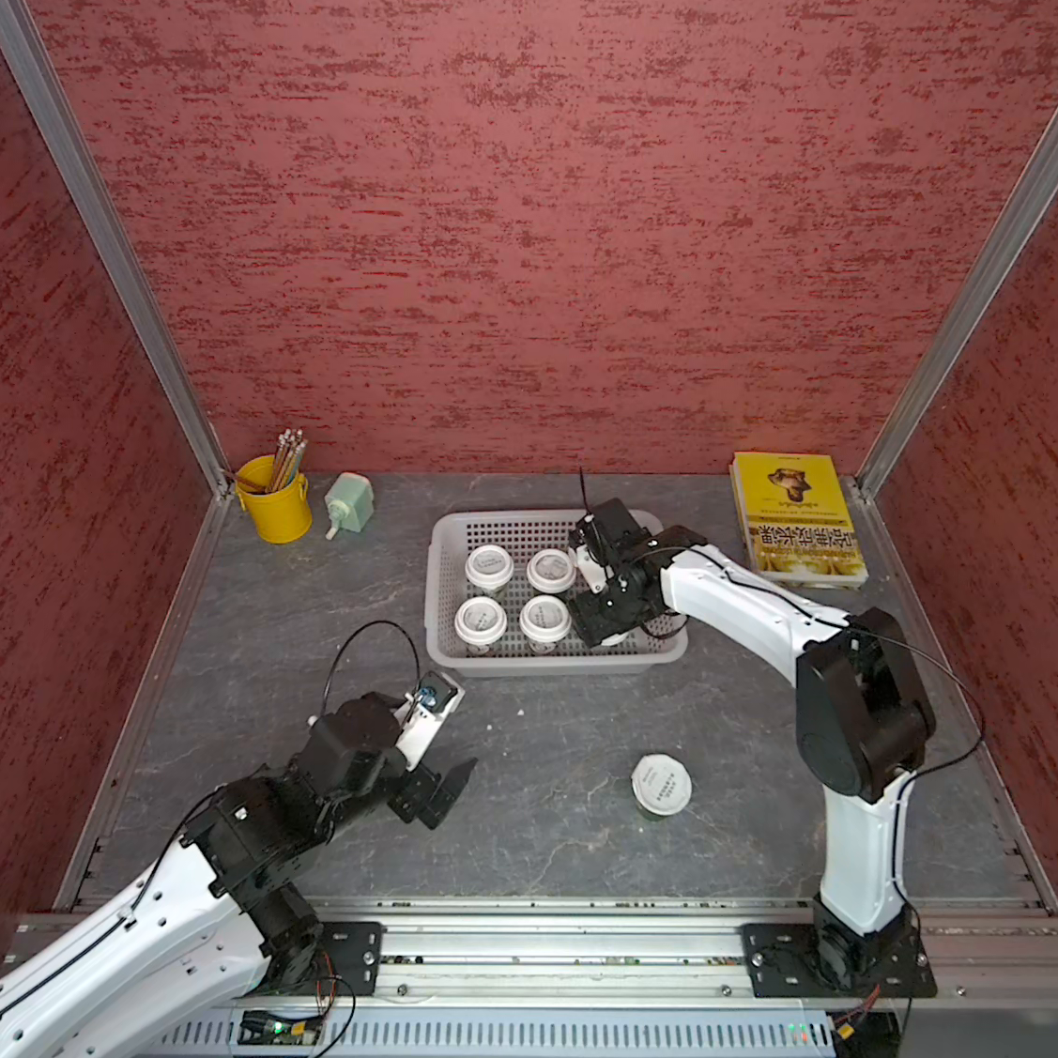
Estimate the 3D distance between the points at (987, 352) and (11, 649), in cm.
131.4
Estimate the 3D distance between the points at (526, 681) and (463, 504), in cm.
36.0
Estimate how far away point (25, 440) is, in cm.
77.4
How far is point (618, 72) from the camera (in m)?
0.768
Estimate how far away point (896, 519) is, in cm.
121.0
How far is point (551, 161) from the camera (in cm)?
84.2
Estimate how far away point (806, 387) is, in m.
1.125
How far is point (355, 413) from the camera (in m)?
1.160
